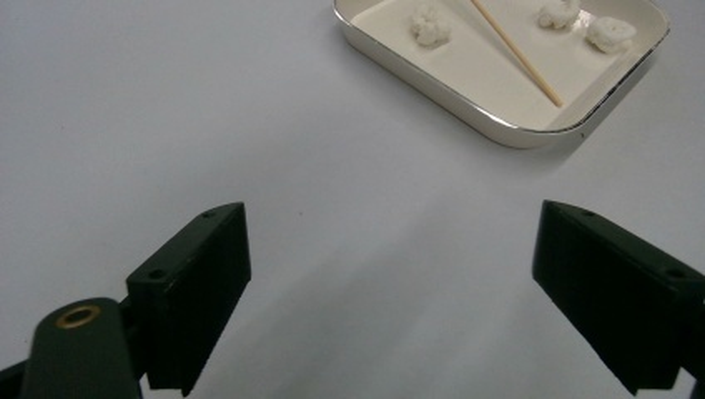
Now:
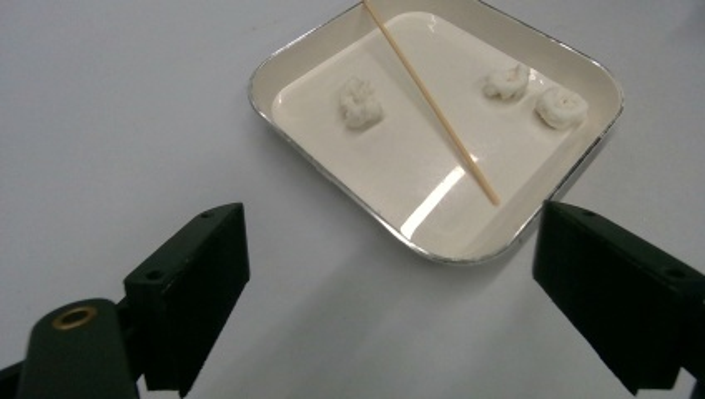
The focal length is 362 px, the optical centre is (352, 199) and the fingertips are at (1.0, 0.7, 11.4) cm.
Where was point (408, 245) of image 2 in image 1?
[485, 132]
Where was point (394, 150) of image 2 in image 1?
[464, 64]
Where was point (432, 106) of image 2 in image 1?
[493, 33]
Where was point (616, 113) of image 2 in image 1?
[662, 35]
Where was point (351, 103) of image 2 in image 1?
[424, 23]
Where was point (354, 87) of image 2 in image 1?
[425, 10]
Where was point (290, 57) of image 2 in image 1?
out of view
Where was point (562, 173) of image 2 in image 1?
[611, 86]
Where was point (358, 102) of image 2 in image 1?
[430, 21]
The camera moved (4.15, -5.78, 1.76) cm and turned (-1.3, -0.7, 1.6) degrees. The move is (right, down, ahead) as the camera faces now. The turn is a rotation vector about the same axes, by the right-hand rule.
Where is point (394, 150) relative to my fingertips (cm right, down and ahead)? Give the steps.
Same point in image 1: (464, 64)
Lens distortion: small
Without the rotation = (464, 64) rotated by (1.3, 0.7, -1.6) degrees = (466, 51)
Parallax in y = 51 − 150 = -99 px
Pixels from centre = 51 − 199 = -148 px
Depth = (focal length × move down − pixels from centre × move ahead) ÷ parallax = (362 × (-5.78) − (-148) × 1.76) ÷ (-99) = (-2092.36 − (-260.48)) ÷ (-99) = -1831.88 ÷ (-99) = 18.5 cm
Right of the camera = (x − centre x) × depth ÷ focal length = (394 − 352) × 18.5 ÷ 362 = 2.1 cm
Down from the camera = (y − centre y) × depth ÷ focal length = (150 − 199) × 18.5 ÷ 362 = -2.5 cm
Offset = (right, down, depth) − fingertips = (2.1, -2.5, 18.5) − (1.0, 0.7, 11.4) = (1.1, -3.2, 7.1) cm
Between the fingers? no
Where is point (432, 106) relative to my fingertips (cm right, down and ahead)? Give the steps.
Same point in image 1: (493, 33)
Lens distortion: small
Without the rotation = (493, 33) rotated by (1.3, 0.7, -1.6) degrees = (495, 18)
Parallax in y = 18 − 106 = -88 px
Pixels from centre = 18 − 199 = -181 px
Depth = (focal length × move down − pixels from centre × move ahead) ÷ parallax = (362 × (-5.78) − (-181) × 1.76) ÷ (-88) = (-2092.36 − (-318.56)) ÷ (-88) = -1773.8 ÷ (-88) = 20.2 cm
Right of the camera = (x − centre x) × depth ÷ focal length = (432 − 352) × 20.2 ÷ 362 = 4.5 cm
Down from the camera = (y − centre y) × depth ÷ focal length = (106 − 199) × 20.2 ÷ 362 = -5.2 cm
Offset = (right, down, depth) − fingertips = (4.5, -5.2, 20.2) − (1.0, 0.7, 11.4) = (3.5, -5.9, 8.8) cm
Between the fingers? no
